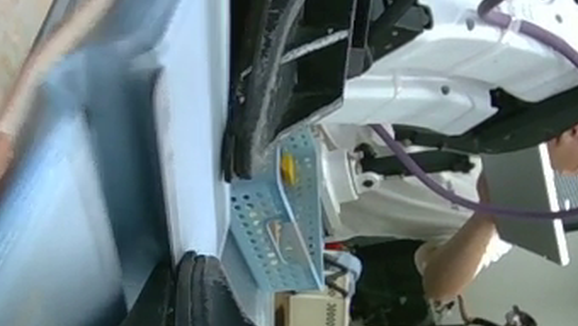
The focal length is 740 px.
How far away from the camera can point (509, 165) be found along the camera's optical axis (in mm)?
1141

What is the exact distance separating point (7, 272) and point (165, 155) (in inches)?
1.53

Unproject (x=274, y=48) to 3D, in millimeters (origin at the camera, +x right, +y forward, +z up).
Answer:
(-4, 194, 30)

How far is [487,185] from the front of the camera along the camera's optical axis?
48.37 inches

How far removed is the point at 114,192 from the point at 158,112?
0.015m

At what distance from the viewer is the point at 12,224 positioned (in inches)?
3.53

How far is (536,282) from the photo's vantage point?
4.621m

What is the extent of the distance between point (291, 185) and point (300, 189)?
0.61 inches

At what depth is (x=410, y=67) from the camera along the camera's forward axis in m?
0.454

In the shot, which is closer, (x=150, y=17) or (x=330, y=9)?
(x=150, y=17)

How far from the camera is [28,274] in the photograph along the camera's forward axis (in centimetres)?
9.4

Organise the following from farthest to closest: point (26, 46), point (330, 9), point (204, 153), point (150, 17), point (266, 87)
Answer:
1. point (26, 46)
2. point (330, 9)
3. point (266, 87)
4. point (204, 153)
5. point (150, 17)

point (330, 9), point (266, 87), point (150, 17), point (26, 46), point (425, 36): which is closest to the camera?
point (150, 17)

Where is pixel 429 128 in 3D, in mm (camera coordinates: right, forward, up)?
(99, 550, 25)

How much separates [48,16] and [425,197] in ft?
3.844

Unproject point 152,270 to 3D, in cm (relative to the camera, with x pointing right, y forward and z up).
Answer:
(-2.5, 13.3, -2.0)

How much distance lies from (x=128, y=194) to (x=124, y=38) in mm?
26

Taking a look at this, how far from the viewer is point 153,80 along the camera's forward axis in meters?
0.111

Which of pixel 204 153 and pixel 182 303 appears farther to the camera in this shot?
pixel 204 153

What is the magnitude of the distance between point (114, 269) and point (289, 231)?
766 mm

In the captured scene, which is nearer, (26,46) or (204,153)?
(204,153)

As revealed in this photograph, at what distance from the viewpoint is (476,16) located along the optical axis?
43.5 cm

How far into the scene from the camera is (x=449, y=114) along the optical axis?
1.735 feet
